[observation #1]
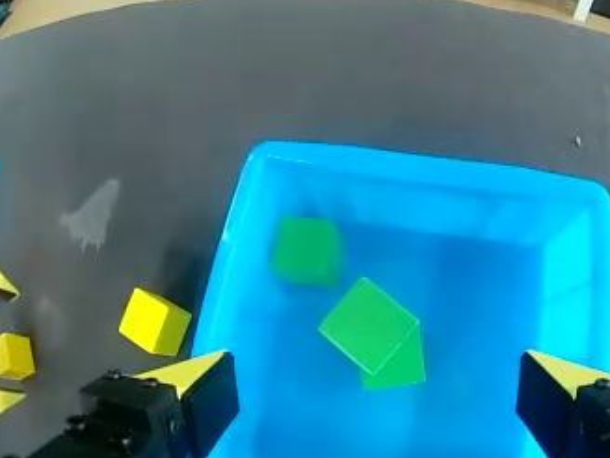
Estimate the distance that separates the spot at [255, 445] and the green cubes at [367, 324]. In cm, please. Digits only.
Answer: 11.5
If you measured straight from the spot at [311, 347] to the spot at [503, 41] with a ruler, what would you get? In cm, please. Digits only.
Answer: 26.3
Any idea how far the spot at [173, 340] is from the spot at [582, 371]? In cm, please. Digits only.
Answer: 21.5
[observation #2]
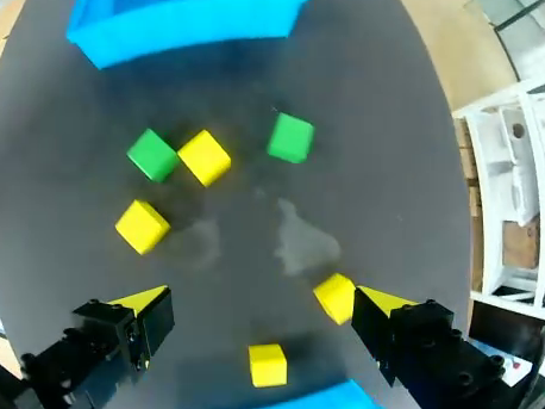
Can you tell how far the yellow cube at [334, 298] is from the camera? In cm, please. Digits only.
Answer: 20.2
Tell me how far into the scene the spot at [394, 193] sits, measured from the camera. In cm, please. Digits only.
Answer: 24.0
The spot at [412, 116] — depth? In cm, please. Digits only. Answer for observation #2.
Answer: 24.9
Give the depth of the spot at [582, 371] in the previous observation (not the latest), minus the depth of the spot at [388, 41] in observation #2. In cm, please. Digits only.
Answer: -17.4
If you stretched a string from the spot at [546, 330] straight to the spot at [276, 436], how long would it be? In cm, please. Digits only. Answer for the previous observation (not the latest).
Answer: 15.9
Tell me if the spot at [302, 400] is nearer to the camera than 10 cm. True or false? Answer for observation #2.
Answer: false
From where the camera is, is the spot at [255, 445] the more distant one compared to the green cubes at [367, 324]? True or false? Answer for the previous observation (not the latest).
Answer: true
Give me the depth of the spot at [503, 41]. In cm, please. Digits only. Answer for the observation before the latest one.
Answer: 25.4
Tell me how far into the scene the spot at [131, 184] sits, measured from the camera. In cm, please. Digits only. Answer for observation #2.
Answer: 20.6
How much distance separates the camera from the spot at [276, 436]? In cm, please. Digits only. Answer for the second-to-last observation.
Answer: 20.0
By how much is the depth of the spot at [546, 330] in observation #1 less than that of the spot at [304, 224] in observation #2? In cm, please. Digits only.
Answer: 5.2
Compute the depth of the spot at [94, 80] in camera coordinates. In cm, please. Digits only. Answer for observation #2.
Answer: 20.0
